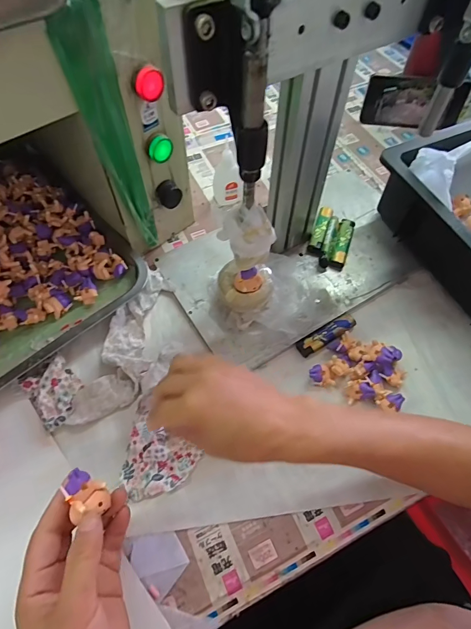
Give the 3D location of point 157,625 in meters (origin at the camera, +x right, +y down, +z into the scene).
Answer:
(-0.066, 0.262, 0.305)

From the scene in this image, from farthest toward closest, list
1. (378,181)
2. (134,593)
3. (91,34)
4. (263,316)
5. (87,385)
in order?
1. (378,181)
2. (263,316)
3. (87,385)
4. (134,593)
5. (91,34)

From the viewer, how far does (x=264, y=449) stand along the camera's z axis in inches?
10.76

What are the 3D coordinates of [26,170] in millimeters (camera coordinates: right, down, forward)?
(-308, -212, 533)

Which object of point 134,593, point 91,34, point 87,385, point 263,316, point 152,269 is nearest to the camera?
point 91,34

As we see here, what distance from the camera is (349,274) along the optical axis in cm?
47.9

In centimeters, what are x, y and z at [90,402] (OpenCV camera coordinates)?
(-15.4, 9.3, 38.3)

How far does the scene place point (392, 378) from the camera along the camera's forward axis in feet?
1.313

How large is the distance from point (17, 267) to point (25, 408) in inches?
6.94

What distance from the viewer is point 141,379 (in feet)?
1.306

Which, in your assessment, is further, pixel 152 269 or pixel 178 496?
pixel 152 269

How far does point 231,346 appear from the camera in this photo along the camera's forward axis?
0.420m

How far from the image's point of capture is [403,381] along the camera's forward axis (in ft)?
1.355

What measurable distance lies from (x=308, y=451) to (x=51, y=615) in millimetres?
198

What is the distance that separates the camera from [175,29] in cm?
21.2

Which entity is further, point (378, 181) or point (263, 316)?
point (378, 181)

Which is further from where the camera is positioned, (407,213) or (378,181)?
(378,181)

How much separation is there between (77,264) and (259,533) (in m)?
0.361

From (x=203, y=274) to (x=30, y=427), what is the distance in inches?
10.30

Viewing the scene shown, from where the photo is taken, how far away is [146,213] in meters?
0.449

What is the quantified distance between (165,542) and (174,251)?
33.7 centimetres

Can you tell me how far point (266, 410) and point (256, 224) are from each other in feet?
0.512

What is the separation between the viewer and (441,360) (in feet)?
1.388
